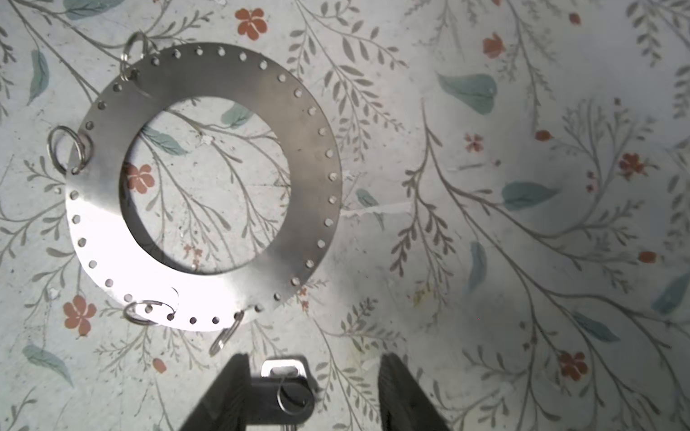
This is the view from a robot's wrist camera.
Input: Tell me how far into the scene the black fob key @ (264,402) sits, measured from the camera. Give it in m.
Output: About 0.159 m
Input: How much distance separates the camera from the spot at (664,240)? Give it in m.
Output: About 0.185 m
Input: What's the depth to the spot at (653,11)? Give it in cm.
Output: About 17.6 cm
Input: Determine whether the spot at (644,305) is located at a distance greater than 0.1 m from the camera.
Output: Yep
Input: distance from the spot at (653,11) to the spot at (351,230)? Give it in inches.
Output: About 7.8 in
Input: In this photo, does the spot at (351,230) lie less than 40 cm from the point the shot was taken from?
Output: Yep
